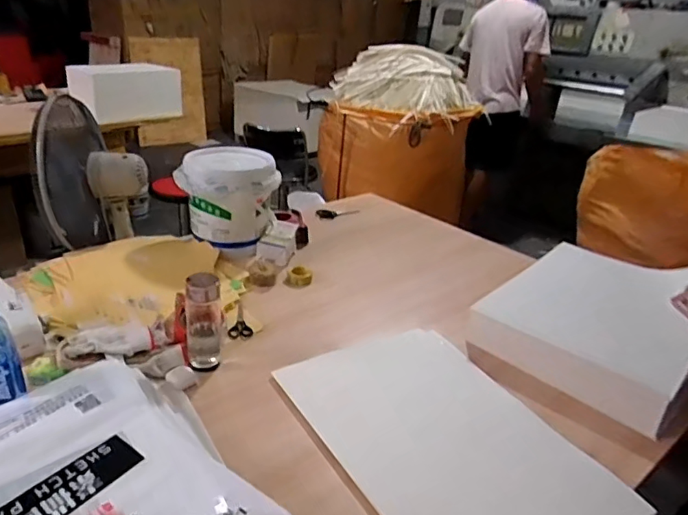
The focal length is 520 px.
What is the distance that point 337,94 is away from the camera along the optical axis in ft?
8.36

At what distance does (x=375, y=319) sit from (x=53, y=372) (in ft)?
2.06

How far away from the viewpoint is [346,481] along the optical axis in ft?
2.55

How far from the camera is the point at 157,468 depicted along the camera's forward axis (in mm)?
682

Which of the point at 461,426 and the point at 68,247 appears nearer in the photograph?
the point at 461,426

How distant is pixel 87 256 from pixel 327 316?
2.051 feet

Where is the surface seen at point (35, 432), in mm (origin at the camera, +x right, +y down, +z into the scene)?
(-447, 254, 707)

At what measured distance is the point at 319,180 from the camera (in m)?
2.60

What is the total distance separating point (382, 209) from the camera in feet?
5.61

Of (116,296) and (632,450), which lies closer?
(632,450)

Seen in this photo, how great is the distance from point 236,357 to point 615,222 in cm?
154.4

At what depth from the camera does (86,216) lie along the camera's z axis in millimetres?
1360

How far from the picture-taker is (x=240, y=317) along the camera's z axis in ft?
3.68

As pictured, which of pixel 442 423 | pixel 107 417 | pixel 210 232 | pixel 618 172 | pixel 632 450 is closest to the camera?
pixel 107 417

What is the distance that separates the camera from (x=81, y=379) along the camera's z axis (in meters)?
0.81

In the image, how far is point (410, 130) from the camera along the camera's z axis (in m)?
2.25

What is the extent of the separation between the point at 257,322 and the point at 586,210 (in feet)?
4.84

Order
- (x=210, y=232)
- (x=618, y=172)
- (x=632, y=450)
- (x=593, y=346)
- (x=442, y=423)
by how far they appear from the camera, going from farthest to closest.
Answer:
(x=618, y=172) → (x=593, y=346) → (x=210, y=232) → (x=442, y=423) → (x=632, y=450)

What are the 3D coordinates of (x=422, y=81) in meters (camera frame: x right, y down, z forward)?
(0.341, -0.789, 2.419)

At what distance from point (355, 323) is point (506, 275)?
24.68 inches

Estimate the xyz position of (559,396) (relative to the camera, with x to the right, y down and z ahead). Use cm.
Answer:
(38.7, 25.4, 100.9)

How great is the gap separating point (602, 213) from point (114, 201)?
5.509 ft

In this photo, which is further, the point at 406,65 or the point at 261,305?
the point at 406,65
